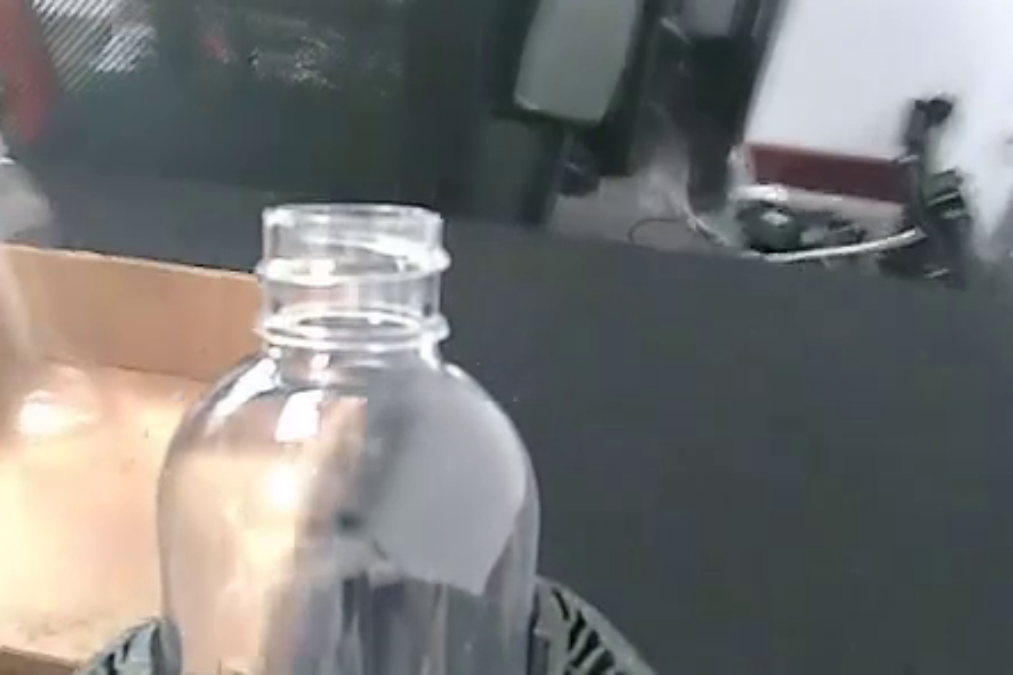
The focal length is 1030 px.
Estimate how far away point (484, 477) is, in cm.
10.7
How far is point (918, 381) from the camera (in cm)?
36.6
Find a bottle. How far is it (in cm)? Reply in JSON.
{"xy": [345, 514], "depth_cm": 10.2}
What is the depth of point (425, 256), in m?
0.104
